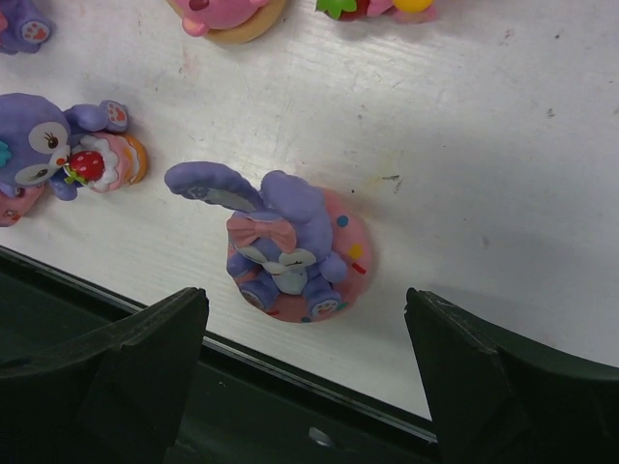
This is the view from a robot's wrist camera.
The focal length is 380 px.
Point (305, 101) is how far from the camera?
6.2 inches.
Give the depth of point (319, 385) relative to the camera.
7.7 inches.
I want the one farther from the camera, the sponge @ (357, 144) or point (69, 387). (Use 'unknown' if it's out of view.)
unknown
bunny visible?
Yes.
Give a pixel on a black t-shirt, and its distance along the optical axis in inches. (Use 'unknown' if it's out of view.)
unknown
